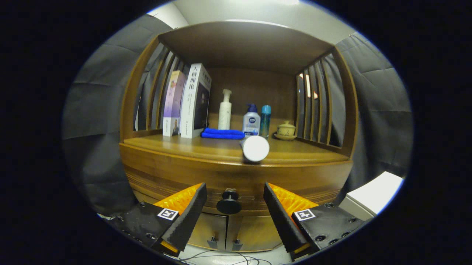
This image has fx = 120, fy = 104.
Is the white cylinder at (254, 144) more than 0.018 meters wide, edge to edge? Answer in JSON.
Answer: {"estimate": true}
which one is more distant the white cylinder at (254, 144) or the blue cloth at (215, 133)
Answer in JSON.
Answer: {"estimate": "blue cloth"}
Q: distance between the blue cloth at (215, 133) and the white cylinder at (254, 144)? I need it in metres. Answer in JSON.
Answer: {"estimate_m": 0.220}
